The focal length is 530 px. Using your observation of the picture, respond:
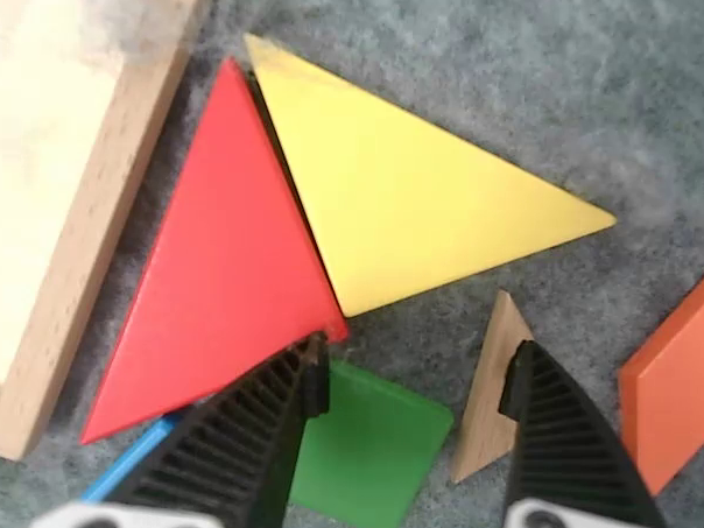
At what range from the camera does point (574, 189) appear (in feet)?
0.405

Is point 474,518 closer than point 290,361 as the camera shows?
No

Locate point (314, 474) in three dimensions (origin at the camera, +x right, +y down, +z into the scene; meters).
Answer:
(-0.009, 0.050, 0.127)

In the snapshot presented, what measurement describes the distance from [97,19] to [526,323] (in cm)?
12.0

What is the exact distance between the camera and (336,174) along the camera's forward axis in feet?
0.402

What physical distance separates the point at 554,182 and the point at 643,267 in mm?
34

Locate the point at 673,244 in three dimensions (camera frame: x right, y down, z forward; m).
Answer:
(0.082, -0.005, 0.137)

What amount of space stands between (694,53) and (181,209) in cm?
13.0

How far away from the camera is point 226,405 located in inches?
3.70

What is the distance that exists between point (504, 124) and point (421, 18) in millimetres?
32

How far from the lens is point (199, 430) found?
0.088m

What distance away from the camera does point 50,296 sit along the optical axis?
4.73 inches

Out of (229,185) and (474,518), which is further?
(474,518)

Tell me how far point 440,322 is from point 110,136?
0.090 metres

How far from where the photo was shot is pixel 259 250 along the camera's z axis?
0.122 metres

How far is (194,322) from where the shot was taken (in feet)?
0.402

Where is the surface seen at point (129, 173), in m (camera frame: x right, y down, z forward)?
(-0.050, -0.020, 0.118)

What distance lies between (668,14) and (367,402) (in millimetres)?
119

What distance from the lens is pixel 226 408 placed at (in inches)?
3.69

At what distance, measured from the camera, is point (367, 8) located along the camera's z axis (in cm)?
12.7
